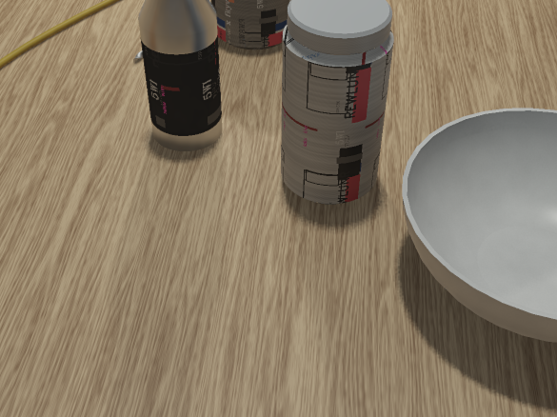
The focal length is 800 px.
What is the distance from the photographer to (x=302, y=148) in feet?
1.743

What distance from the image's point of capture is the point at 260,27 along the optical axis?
688 mm

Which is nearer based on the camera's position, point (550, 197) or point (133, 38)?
point (550, 197)

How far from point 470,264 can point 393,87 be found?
0.683 feet

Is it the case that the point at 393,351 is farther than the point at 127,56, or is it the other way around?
the point at 127,56

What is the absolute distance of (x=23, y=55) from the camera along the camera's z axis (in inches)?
27.55

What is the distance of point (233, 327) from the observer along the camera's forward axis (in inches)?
19.10

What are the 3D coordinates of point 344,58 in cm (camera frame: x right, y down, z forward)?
(4.0, -9.0, 47.8)

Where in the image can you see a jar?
[334,91]

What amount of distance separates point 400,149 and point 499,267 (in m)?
0.134

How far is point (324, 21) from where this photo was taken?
478 mm

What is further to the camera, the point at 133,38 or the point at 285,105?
the point at 133,38

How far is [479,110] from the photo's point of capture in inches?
25.46

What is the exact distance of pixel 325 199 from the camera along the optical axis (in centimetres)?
55.4

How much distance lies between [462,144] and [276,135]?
15.0cm

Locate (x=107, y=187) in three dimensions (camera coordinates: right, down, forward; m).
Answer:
(-0.124, -0.016, 0.576)

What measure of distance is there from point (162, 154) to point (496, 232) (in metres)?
0.251

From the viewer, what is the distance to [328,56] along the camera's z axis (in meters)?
0.479
